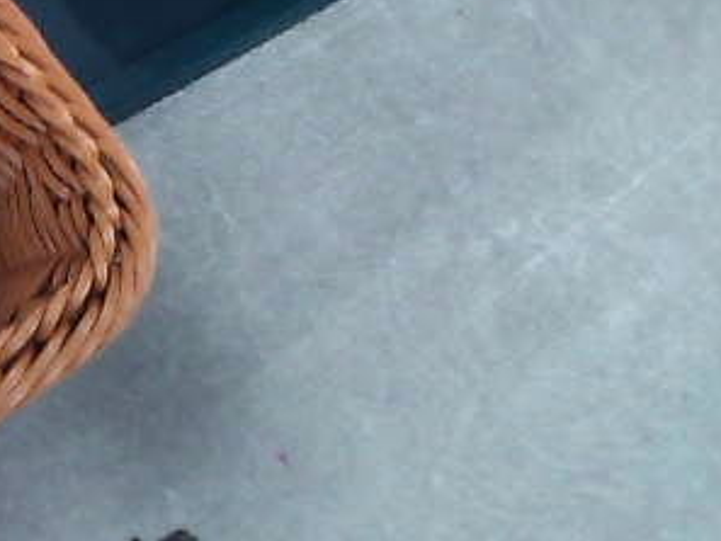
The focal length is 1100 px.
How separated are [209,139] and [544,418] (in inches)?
5.11

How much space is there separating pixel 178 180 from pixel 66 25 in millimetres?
53

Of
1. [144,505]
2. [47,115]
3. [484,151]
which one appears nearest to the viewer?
[47,115]

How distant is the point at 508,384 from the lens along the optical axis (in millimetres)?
331

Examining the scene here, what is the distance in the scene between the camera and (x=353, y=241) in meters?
0.33

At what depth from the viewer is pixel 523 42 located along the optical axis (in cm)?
37.3

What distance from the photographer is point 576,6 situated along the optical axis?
38.5 cm

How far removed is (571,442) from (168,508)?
12.0 cm

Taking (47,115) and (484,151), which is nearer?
(47,115)

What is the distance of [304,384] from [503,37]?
14.1 cm

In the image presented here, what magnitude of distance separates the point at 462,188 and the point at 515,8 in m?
0.07

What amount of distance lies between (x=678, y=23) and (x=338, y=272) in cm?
16.8

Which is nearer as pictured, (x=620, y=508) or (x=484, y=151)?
(x=620, y=508)

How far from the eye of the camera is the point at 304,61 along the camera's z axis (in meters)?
0.35

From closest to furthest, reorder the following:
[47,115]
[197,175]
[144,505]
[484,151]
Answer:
[47,115] → [144,505] → [197,175] → [484,151]

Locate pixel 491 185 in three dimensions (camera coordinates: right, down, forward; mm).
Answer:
(42, -27, 351)

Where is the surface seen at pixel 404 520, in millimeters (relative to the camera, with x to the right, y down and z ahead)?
(12, 70, 308)

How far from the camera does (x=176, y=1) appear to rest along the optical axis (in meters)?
0.34

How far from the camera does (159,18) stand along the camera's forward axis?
1.090 feet

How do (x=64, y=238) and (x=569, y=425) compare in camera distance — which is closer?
(x=64, y=238)

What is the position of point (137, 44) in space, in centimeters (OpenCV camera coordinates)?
(-6.4, -6.5, 32.7)

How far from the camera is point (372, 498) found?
30.8 cm

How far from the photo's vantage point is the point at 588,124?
0.37 metres
